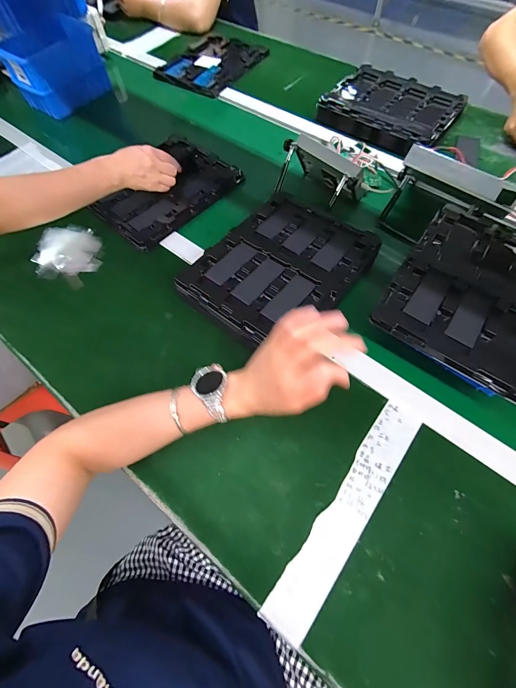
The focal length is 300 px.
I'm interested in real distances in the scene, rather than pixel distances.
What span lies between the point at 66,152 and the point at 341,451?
1165 mm

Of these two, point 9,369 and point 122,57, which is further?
point 122,57

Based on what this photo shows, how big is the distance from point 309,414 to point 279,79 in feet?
2.96

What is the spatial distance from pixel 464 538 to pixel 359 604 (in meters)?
0.15

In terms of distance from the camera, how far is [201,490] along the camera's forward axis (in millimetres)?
380

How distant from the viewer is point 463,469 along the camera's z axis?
0.38 m

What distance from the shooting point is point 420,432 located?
407 mm

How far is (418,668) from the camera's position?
0.31 m

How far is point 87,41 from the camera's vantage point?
711 mm

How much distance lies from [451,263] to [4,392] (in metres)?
0.91

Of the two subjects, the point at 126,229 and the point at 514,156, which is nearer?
the point at 126,229

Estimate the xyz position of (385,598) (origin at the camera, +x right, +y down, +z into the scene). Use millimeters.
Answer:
(141, 281, 335)

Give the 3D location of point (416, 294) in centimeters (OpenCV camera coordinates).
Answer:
(22.3, -6.9, 42.5)

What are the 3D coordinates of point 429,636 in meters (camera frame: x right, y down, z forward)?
(0.181, 0.309, 0.320)

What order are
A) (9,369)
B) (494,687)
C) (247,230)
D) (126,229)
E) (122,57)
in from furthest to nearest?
(122,57), (9,369), (126,229), (247,230), (494,687)

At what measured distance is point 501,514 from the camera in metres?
0.37

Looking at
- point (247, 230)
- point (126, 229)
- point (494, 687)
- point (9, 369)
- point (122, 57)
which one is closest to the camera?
point (494, 687)

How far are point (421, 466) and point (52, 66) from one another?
3.586 ft

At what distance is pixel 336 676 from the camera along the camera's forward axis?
0.30 meters

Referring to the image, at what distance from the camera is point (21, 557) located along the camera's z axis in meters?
0.23

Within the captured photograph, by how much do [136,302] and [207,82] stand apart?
0.71 metres

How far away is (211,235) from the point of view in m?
0.60

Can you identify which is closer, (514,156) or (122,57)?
(514,156)
